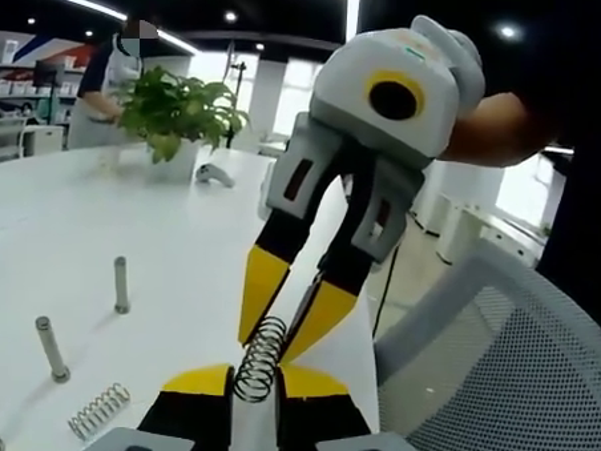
> In the actual world, pixel (120, 300) is how far from the spring at pixel (262, 359)? Measure in cm. Format: JSON
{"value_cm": 18.4}
> closer one? pixel (120, 300) / the spring at pixel (262, 359)
Format: JSON
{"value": "spring at pixel (262, 359)"}
> Can you measure pixel (108, 87) to pixel (448, 349)? Measure in cm. Format: JSON
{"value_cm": 153.8}
> Estimate the distance that separates pixel (107, 72) and pixel (130, 346). Measure in cm. Format: JSON
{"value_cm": 139.1}
> How far away does pixel (137, 97) sit from the point where this was shot? Measure in cm. Format: JSON
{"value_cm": 61.1}
